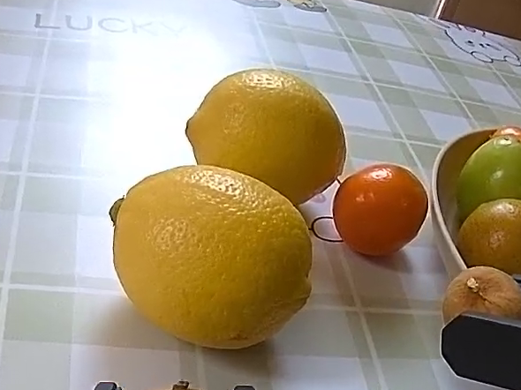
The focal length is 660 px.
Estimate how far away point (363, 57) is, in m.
0.41
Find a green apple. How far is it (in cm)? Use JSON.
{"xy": [505, 168], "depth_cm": 25.8}
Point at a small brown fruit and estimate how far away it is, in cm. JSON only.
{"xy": [481, 290], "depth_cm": 17.1}
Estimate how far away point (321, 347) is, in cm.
22.5
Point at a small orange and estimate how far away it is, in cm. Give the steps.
Pixel: (383, 203)
Edge pixels: (362, 169), (399, 249)
Apparent span = √((399 − 362)² + (249 − 169)²) = 88 px
Actual span ≈ 3.5 cm
Depth = focal length × actual span ÷ apparent span = 660 × 3.5 ÷ 88 = 26.2 cm
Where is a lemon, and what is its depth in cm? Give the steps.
Pixel: (211, 251)
Edge pixels: (113, 256), (311, 256)
Apparent span = 311 − 113 = 198 px
Actual span ≈ 5.9 cm
Depth = focal length × actual span ÷ apparent span = 660 × 5.9 ÷ 198 = 19.7 cm
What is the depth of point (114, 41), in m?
0.36
